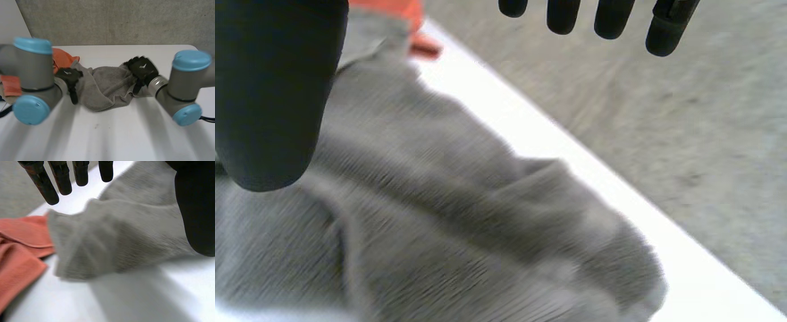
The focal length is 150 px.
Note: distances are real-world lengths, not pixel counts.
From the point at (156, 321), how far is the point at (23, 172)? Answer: 0.628 m
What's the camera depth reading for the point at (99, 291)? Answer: 0.222 m
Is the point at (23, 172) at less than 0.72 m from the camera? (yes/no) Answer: yes
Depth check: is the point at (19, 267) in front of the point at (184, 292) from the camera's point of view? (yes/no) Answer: no
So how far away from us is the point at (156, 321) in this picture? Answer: 0.166 m
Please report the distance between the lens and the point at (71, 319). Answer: 0.215 m
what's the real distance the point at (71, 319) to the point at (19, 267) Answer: 0.144 m
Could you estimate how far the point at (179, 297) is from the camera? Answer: 0.170 m
